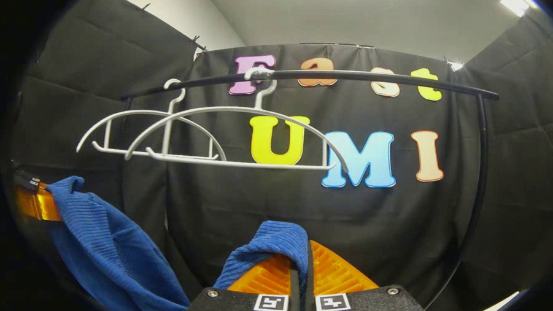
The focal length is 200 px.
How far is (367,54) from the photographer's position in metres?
0.972

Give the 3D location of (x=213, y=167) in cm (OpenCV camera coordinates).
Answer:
(-32.5, 7.2, 98.3)

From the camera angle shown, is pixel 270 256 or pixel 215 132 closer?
pixel 270 256

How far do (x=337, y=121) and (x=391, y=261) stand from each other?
2.828ft

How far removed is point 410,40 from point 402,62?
5.649ft

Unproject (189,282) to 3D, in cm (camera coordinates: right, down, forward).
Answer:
(-57.2, 88.3, 89.3)

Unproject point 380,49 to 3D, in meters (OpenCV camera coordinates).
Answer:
(0.642, -0.782, 0.966)

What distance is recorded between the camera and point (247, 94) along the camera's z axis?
1.061 metres

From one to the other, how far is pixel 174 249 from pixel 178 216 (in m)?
0.250

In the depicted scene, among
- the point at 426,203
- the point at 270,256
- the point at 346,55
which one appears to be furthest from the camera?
the point at 346,55

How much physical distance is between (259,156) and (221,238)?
1.723ft

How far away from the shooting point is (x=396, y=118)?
85.2 centimetres

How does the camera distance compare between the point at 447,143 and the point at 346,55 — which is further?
the point at 346,55

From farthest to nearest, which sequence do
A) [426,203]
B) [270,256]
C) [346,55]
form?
[346,55]
[426,203]
[270,256]

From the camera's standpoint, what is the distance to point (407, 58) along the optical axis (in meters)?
0.911

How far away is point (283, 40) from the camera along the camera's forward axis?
2.439 m

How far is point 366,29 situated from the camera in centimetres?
185.1

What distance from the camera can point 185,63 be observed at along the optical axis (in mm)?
1141

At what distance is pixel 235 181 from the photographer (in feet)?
3.099

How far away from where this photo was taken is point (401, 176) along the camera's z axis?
2.599 ft

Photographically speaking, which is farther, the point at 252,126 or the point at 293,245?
the point at 252,126

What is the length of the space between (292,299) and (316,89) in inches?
41.59

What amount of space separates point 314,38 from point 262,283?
9.801ft
